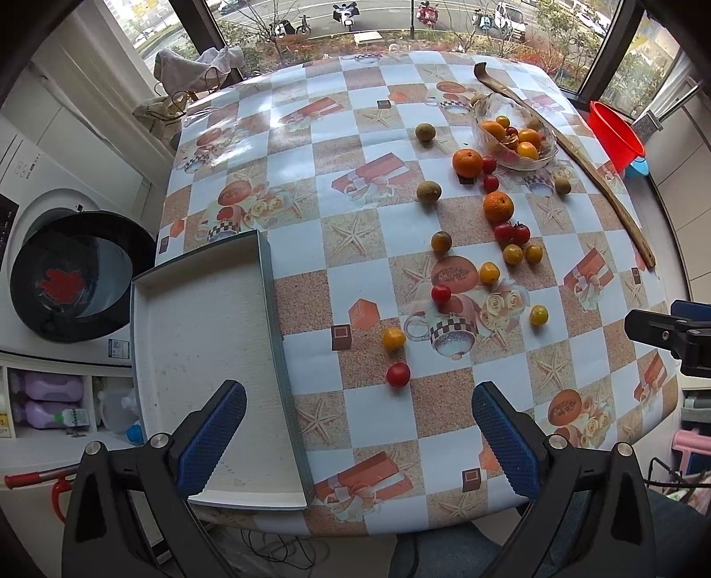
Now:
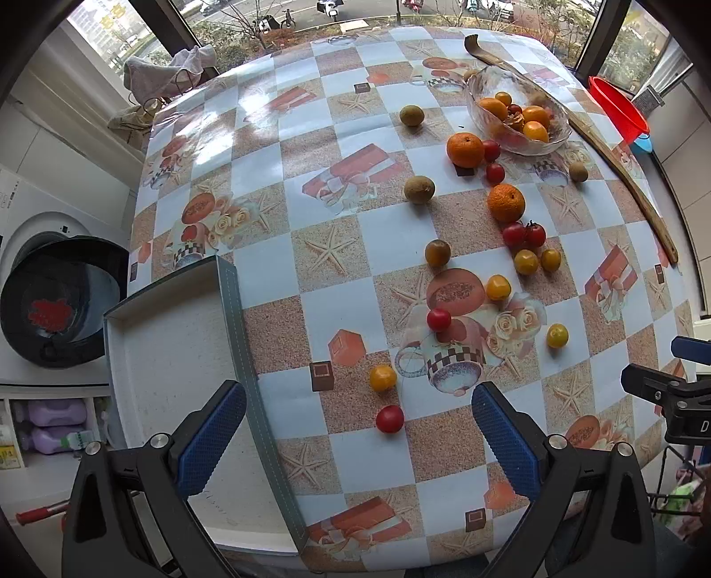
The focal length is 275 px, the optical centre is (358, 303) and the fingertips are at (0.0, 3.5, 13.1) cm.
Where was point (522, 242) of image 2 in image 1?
[510, 238]
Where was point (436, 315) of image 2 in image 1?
[439, 289]
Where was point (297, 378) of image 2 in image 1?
[319, 339]
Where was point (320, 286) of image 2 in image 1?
[344, 263]
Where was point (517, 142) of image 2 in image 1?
[510, 158]
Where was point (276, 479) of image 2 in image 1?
[290, 435]
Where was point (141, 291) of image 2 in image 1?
[174, 259]
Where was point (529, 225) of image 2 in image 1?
[516, 225]
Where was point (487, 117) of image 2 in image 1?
[487, 137]
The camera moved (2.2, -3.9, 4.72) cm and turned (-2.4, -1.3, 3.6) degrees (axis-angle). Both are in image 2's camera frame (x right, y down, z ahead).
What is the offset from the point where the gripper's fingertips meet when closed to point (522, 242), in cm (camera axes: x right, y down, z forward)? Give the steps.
In image 1: (510, 238)
Lens distortion: too large to triangulate
Depth ≈ 21.2 cm
Right of the camera ≈ 14.8 cm
Down from the camera ≈ -5.6 cm
From the fingertips = (right, down, depth) - fingertips = (14.8, -5.6, 21.2) - (0.0, 3.5, 13.1) = (14.8, -9.1, 8.1) cm
Between the fingers? no
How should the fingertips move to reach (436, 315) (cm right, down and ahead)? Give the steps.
In image 1: (439, 289)
Lens distortion: small
Corrected for the turn = (439, 289) rotated by (2.4, 1.3, -3.6) degrees = (445, 272)
Shift in y = 272 - 315 = -43 px
Pixels from centre = 272 - 303 = -31 px
Depth = (focal length * move down - pixels from centre * move ahead) / shift = (275 * (-3.9) - (-31) * 4.72) / (-43) = (-1072.5 - (-146.32)) / (-43) = -926.18 / (-43) = 21.5 cm
Right of the camera ≈ 6.3 cm
Down from the camera ≈ 0.9 cm
From the fingertips = (right, down, depth) - fingertips = (6.3, 0.9, 21.5) - (0.0, 3.5, 13.1) = (6.3, -2.6, 8.4) cm
Between the fingers? no
